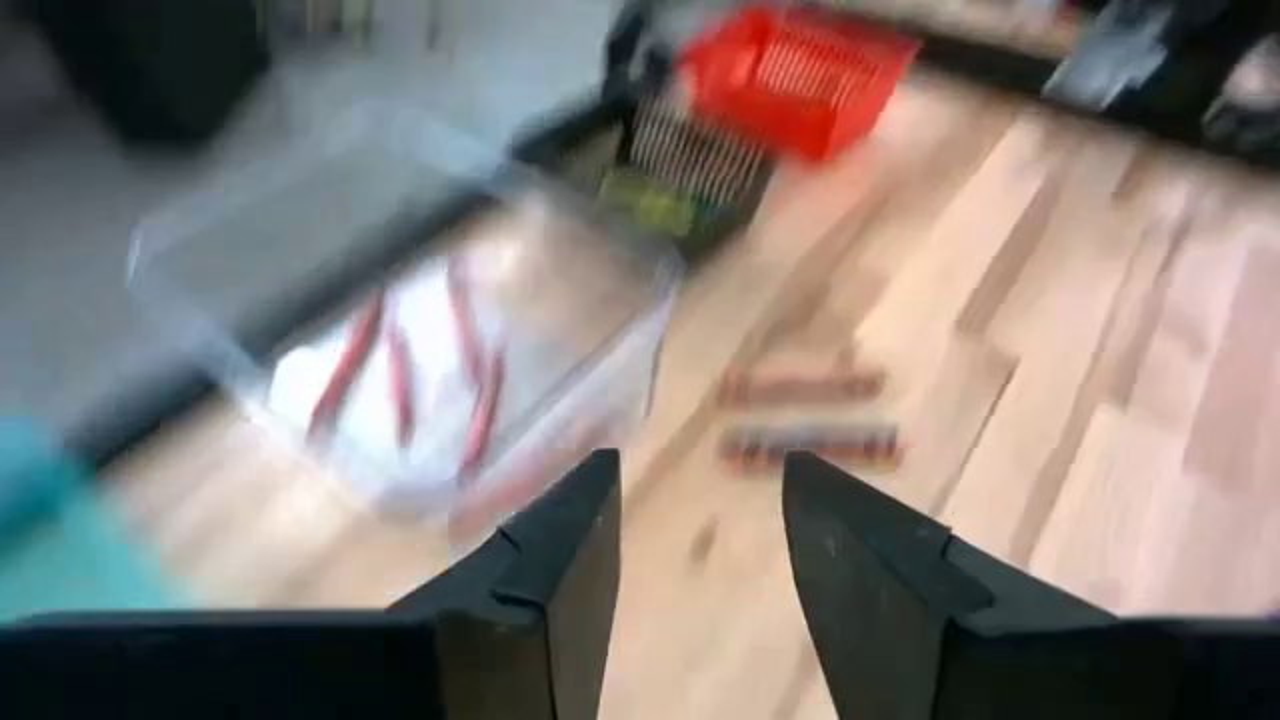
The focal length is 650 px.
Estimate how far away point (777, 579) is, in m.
0.300
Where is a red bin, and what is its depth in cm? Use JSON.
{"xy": [793, 71], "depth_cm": 55.8}
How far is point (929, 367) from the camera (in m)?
0.374
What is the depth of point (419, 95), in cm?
223.2
